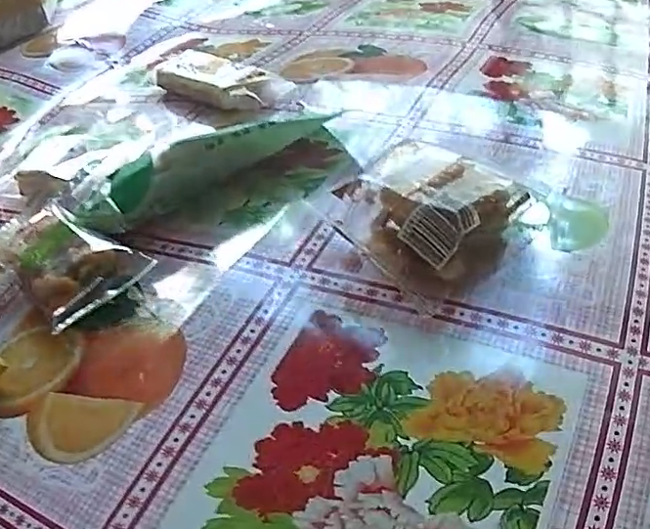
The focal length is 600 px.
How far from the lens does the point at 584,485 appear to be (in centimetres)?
14.1

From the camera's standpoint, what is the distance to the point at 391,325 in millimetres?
194

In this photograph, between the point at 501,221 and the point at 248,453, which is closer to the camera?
the point at 248,453

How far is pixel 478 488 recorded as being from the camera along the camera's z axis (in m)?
0.146

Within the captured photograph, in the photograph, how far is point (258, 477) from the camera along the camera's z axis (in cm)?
15.7

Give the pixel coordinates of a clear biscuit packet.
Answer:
(440, 220)

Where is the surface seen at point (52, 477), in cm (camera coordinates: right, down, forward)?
(-8.6, 6.3, 16.6)

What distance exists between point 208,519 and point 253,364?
5.5 centimetres

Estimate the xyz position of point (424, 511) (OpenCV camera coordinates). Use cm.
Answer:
(2.6, 6.2, 14.3)

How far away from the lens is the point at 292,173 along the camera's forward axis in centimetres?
27.1

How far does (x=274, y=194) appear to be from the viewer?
260mm

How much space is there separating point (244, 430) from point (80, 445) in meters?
0.055

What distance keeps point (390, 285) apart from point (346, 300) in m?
0.016

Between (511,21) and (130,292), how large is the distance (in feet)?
1.115

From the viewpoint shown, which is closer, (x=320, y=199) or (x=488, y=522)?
(x=488, y=522)

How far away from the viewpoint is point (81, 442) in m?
0.174

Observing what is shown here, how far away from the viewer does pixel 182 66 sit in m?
0.348

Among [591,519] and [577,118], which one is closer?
[591,519]
